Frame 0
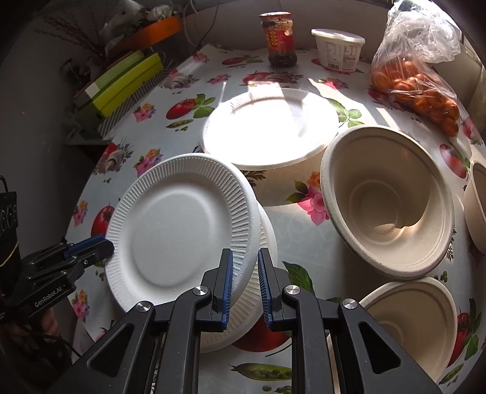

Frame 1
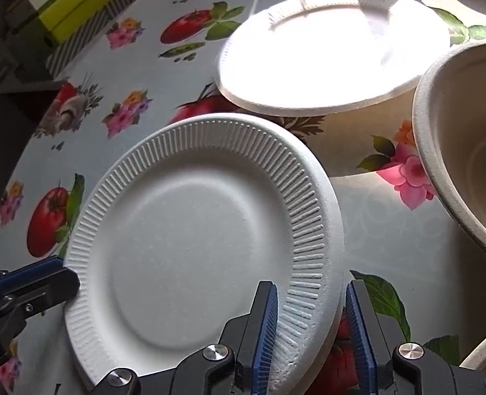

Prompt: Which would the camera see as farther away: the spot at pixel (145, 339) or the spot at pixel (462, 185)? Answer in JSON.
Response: {"value": "spot at pixel (145, 339)"}

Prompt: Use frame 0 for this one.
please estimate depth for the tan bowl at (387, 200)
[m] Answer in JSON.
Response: {"value_m": 0.142}

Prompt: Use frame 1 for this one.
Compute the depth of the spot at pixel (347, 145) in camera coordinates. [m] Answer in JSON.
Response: {"value_m": 0.175}

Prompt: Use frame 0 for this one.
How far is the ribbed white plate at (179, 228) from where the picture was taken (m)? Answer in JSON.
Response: {"value_m": 0.159}

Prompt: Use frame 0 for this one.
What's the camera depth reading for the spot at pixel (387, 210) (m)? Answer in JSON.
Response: {"value_m": 0.139}

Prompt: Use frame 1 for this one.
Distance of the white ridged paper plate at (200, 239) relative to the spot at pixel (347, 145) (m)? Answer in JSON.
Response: {"value_m": 0.098}

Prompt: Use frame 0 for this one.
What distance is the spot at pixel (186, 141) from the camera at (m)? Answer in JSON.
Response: {"value_m": 0.254}

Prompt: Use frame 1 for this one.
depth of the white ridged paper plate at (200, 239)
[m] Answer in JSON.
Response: {"value_m": 0.168}

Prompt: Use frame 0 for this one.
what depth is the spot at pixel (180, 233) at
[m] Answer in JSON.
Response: {"value_m": 0.157}

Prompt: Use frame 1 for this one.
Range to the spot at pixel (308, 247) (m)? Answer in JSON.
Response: {"value_m": 0.130}

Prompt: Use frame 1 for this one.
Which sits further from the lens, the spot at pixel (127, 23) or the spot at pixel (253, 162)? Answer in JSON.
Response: {"value": "spot at pixel (127, 23)"}

